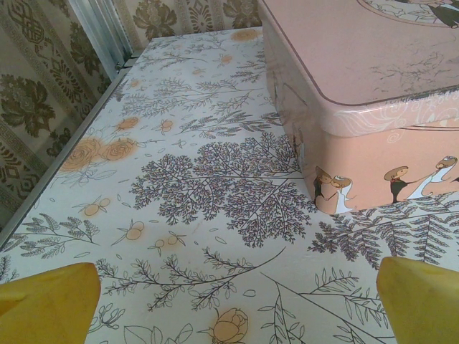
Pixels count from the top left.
The pink tin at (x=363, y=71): how far in front of the fingers, along the direction the hand points?
A: 7.5 centimetres
B: 5.3 centimetres
C: 3.8 centimetres
D: 2.7 centimetres

A

Lateral offset direction of the pink tin relative to the TCP: left or right?
A: left
B: right

B

